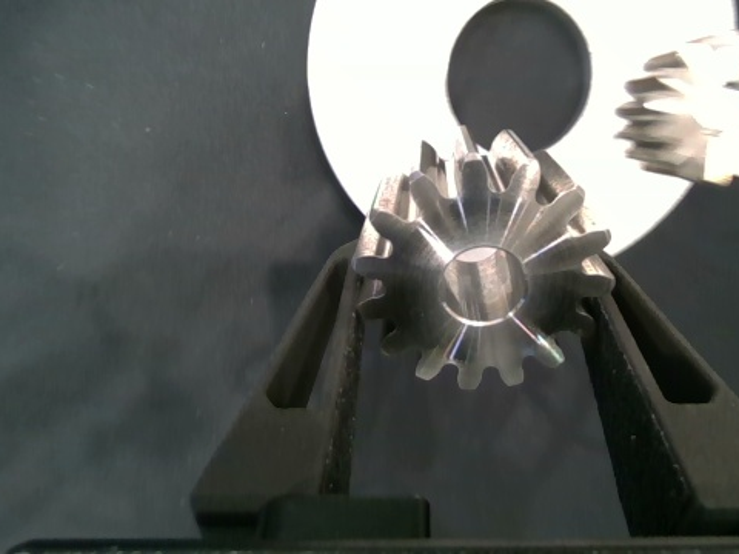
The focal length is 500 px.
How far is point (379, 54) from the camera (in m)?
0.16
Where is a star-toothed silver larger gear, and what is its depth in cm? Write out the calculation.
Location: (481, 266)
Endpoints: (380, 187), (569, 330)
Size in the image = √((569 - 380)² + (330 - 187)²) = 237 px
True size ≈ 4.7 cm
Distance = focal length · true size / size in the image = 500 · 4.7 / 237 = 9.9 cm
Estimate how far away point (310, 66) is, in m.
0.16
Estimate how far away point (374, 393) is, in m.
0.20
